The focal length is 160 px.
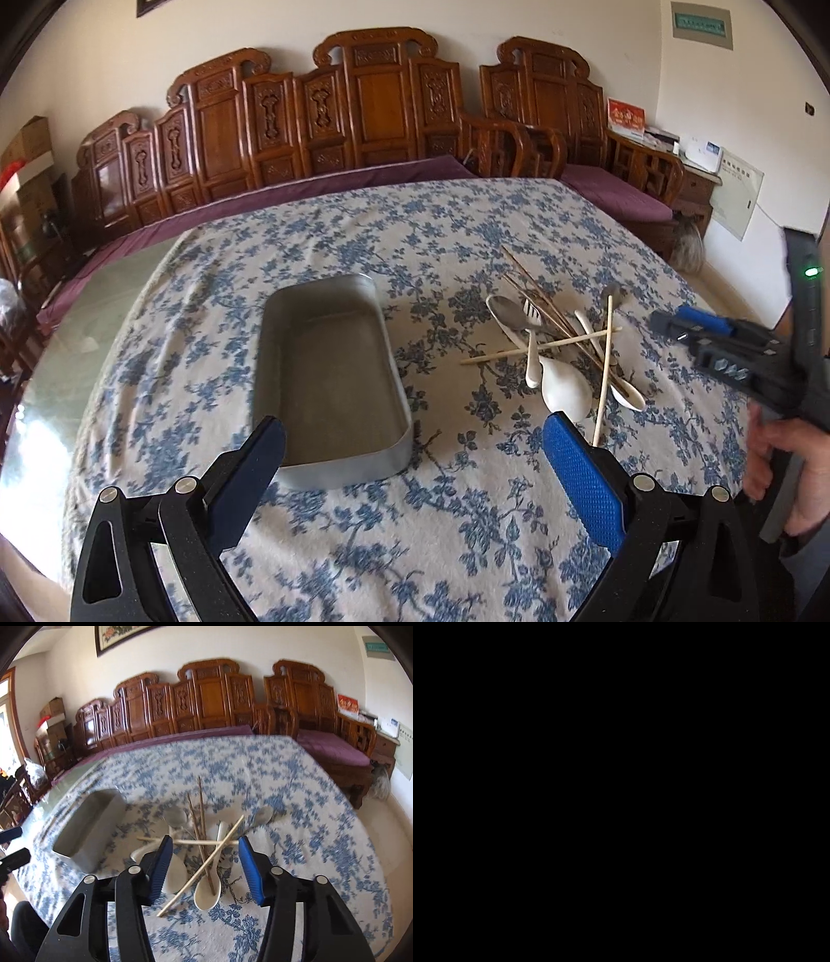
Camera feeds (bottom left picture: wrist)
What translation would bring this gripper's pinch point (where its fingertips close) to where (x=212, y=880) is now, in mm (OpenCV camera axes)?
(8, 72, 68)

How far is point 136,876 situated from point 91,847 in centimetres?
23.9

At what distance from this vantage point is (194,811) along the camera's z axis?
321 millimetres

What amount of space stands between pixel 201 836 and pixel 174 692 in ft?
4.375

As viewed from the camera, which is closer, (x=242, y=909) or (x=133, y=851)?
(x=242, y=909)

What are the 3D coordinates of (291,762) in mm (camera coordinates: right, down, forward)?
(267, -119, 431)

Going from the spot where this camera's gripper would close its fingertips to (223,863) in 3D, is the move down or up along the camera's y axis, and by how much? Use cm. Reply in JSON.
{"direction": "down", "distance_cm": 5.7}

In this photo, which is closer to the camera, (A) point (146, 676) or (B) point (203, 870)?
(B) point (203, 870)

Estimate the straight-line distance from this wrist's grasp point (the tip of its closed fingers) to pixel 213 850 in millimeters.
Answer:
120

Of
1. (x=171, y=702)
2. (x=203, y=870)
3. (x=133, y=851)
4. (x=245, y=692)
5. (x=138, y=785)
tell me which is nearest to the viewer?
(x=203, y=870)

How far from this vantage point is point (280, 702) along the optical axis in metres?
1.020

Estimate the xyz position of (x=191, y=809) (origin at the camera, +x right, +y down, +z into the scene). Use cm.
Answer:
(-2.9, 1.8, 32.5)

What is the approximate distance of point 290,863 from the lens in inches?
7.91

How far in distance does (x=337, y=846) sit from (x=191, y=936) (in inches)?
10.47

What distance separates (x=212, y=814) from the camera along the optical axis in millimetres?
307

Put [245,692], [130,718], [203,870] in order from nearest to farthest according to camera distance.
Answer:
[203,870] < [245,692] < [130,718]

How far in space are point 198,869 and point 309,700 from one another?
1.498 metres

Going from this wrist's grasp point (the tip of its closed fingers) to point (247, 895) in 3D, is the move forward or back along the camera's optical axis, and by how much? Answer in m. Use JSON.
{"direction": "forward", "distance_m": 0.049}

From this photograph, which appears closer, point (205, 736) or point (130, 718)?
point (205, 736)

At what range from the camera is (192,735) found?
1.152 metres

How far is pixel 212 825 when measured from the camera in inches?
11.24

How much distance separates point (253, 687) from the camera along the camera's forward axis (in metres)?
1.014

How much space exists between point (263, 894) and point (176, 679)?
5.063 feet

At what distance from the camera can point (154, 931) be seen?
0.148m

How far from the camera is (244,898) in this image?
175mm

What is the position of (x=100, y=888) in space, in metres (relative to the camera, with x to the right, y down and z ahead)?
(-0.056, 0.047, 0.062)

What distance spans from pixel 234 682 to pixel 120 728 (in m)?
1.157
